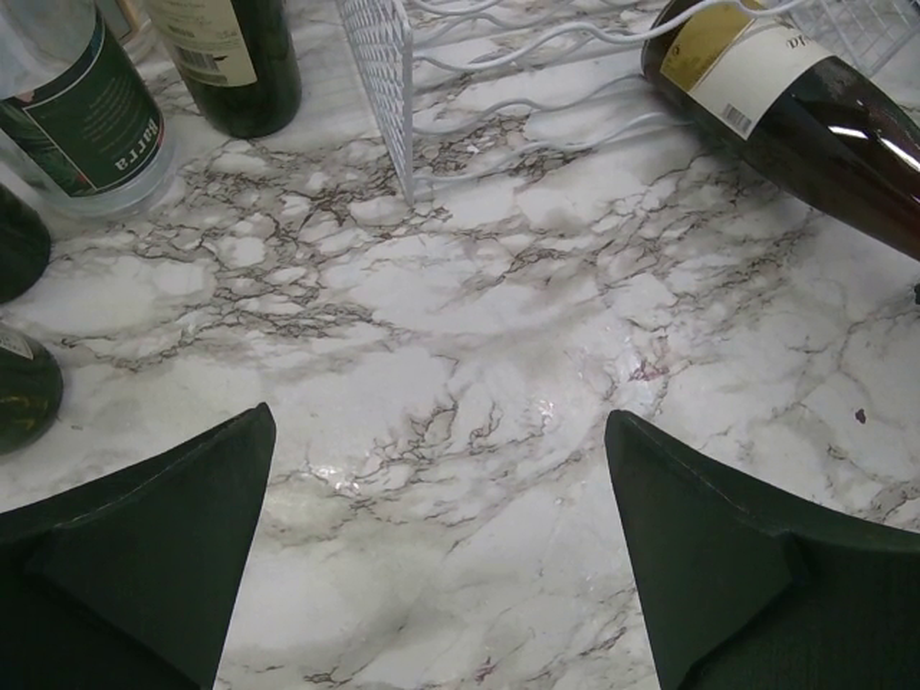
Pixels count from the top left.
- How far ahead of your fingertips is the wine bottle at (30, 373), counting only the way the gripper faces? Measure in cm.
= 10.1
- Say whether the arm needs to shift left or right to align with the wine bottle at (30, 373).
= left
